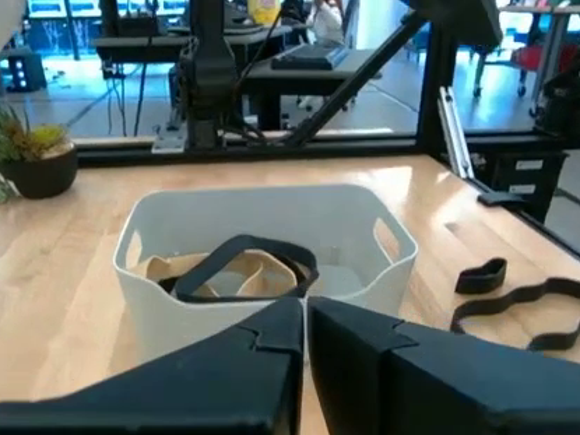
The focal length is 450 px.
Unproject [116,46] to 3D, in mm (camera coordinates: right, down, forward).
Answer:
(-472, -463, 1209)

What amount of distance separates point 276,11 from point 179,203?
1278mm

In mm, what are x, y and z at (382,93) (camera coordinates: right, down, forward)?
(725, -987, 3701)

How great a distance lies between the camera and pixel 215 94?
0.674 metres

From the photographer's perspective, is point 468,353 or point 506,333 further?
point 506,333

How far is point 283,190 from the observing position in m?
0.392

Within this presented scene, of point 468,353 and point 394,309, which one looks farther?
point 394,309

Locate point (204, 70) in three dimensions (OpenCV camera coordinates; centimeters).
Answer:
(-12.2, -20.8, 64.2)

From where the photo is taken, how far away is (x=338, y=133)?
80.9 cm

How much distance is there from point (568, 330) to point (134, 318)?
1.035 feet

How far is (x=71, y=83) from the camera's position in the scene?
4195 mm

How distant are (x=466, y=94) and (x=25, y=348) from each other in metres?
4.451

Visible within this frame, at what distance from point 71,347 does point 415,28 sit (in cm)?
62.4

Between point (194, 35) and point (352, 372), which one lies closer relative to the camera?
point (352, 372)

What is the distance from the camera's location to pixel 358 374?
74 millimetres

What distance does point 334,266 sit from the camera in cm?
42.3

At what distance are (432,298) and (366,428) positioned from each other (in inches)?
13.12

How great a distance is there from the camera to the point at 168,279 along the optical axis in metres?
0.351

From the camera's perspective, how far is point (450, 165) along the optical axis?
2.329 feet

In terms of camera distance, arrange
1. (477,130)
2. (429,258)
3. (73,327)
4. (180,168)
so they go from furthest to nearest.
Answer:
(477,130) > (180,168) > (429,258) > (73,327)

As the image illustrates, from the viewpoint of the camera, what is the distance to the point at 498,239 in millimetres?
487

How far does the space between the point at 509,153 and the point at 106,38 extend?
1.056 meters

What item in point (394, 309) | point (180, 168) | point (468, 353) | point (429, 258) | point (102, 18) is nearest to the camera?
point (468, 353)
